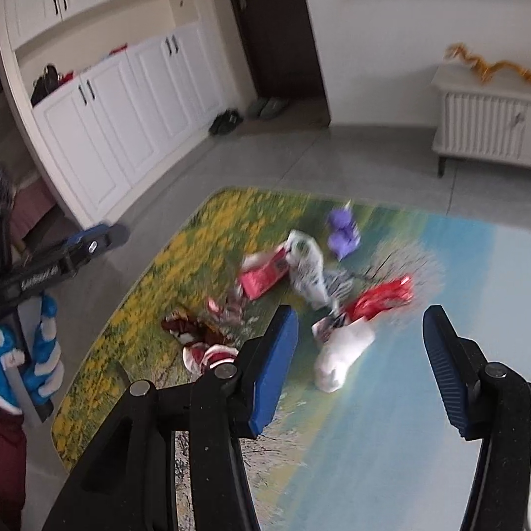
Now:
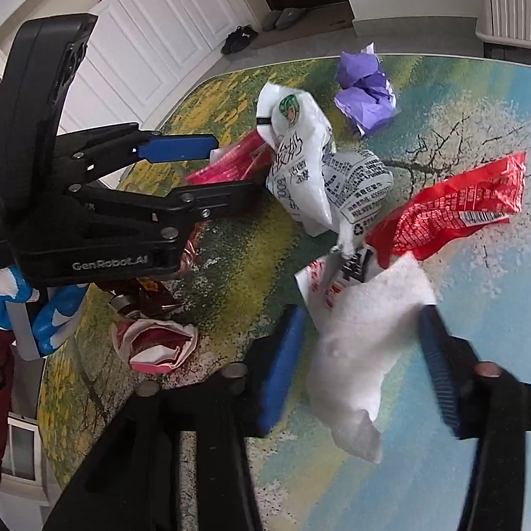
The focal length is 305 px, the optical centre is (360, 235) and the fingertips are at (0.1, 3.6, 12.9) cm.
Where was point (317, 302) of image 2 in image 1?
[319, 339]
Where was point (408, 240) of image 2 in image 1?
[361, 312]
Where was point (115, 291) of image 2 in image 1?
[181, 330]
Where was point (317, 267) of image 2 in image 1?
[320, 323]
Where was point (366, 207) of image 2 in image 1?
[342, 295]
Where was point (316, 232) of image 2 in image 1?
[317, 308]
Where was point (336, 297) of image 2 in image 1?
[329, 336]
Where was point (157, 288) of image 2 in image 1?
[216, 330]
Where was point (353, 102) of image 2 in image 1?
[337, 243]
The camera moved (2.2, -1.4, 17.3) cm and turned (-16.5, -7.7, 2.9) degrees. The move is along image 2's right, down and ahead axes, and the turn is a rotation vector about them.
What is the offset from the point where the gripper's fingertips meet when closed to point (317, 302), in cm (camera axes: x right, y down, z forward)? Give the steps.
Match in image 1: (319, 339)
Lens distortion: too large to triangulate
Depth by eye ≈ 12.8 cm
Right of the camera = (x - centre x) · depth / focal length = (317 - 360) · 12.8 / 305 = -1.8 cm
Down from the camera = (y - centre y) · depth / focal length = (302 - 235) · 12.8 / 305 = 2.8 cm
Offset = (right, down, depth) - fingertips = (-1.8, 2.8, 12.8) - (0.1, 3.6, 12.9) = (-1.9, -0.8, -0.1) cm
Between the fingers? yes
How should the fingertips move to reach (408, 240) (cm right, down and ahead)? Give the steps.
Match in image 1: (361, 312)
Lens distortion: too large to triangulate
Depth by eye ≈ 11.9 cm
Right of the camera = (x - centre x) · depth / focal length = (408 - 360) · 11.9 / 305 = 1.9 cm
Down from the camera = (y - centre y) · depth / focal length = (240 - 235) · 11.9 / 305 = 0.2 cm
Offset = (right, down, depth) - fingertips = (1.9, 0.2, 11.9) - (0.1, 3.6, 12.9) = (1.8, -3.4, -1.0) cm
Between the fingers? no
